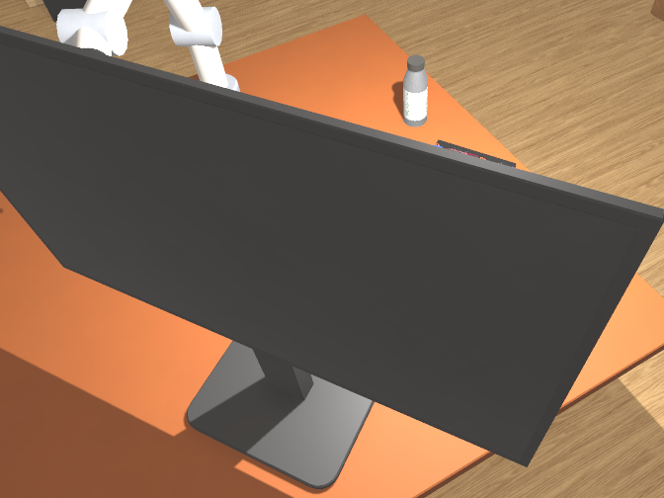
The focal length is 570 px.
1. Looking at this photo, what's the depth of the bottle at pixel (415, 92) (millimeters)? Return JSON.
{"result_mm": 1000}
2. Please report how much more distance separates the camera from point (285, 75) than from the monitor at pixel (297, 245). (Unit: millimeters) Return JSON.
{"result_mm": 769}
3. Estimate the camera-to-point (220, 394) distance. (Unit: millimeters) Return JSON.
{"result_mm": 770}
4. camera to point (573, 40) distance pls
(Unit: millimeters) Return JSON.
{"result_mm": 2205}
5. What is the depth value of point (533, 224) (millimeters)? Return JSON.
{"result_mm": 293}
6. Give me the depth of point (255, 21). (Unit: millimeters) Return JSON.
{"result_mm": 2493}
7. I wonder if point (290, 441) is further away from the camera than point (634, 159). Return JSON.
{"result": false}
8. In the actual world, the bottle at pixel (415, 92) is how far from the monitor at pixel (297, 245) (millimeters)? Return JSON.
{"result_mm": 657}
